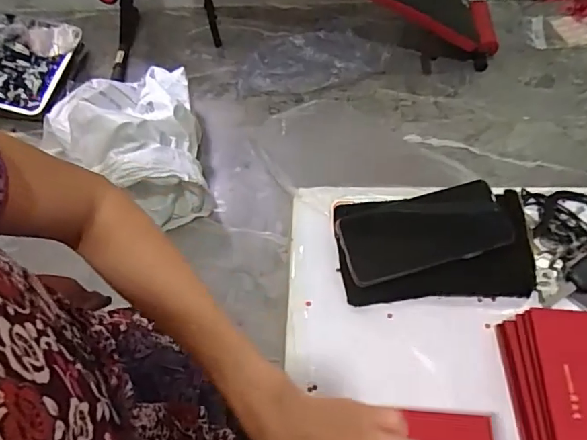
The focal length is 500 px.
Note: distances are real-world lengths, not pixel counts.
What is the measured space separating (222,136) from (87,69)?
654 mm

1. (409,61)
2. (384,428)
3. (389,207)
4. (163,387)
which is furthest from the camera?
(409,61)

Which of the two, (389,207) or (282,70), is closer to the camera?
(389,207)

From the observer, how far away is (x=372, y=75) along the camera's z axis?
1.71 meters

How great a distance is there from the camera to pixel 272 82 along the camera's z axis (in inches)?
70.34

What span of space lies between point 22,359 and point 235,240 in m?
1.23

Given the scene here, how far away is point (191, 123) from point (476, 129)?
3.013 ft

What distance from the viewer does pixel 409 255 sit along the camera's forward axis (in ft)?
1.65

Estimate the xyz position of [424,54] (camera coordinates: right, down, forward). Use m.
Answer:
(0.459, -0.579, 1.718)

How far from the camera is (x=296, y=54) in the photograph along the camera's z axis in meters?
1.78

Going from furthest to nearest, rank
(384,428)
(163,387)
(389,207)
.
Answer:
(389,207)
(163,387)
(384,428)

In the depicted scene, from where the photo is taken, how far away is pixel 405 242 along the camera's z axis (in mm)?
509

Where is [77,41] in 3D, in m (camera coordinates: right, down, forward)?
(-0.801, -0.663, 1.838)

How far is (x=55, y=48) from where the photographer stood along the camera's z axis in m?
1.74

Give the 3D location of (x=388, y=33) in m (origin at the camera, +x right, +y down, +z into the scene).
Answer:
(0.340, -0.668, 1.755)

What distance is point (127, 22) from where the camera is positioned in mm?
1754

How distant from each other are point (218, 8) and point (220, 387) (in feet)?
6.47

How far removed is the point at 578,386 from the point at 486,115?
138.5 cm

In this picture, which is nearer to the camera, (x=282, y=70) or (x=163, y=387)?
(x=163, y=387)

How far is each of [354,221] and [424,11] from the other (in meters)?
1.36

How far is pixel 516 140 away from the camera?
62.72 inches

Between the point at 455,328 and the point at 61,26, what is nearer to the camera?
the point at 455,328

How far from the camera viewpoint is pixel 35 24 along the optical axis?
1.75 meters
